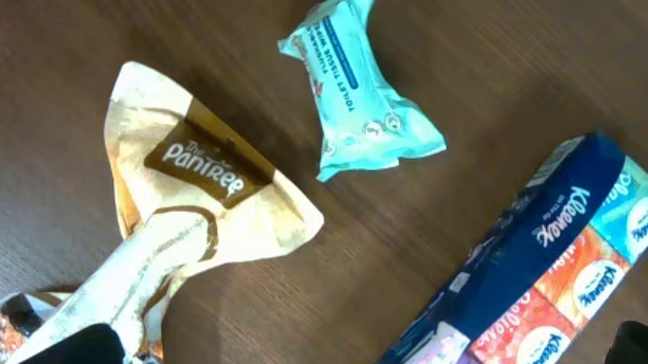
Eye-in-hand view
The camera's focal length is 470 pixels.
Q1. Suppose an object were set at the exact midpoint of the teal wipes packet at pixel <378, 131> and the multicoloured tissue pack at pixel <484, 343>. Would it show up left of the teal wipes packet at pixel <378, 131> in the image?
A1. no

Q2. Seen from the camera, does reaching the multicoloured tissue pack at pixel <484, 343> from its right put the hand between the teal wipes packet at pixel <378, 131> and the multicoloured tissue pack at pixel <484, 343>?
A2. no

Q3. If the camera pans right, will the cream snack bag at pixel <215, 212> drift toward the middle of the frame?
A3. no

